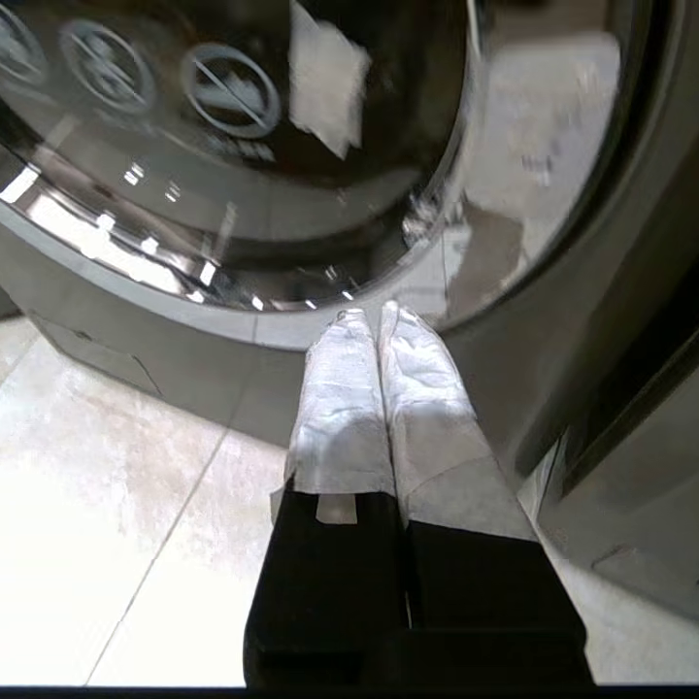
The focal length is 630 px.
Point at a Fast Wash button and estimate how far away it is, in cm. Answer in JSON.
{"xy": [231, 90], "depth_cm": 34.1}
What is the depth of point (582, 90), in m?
0.266
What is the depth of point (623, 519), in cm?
57.9
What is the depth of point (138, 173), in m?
0.436
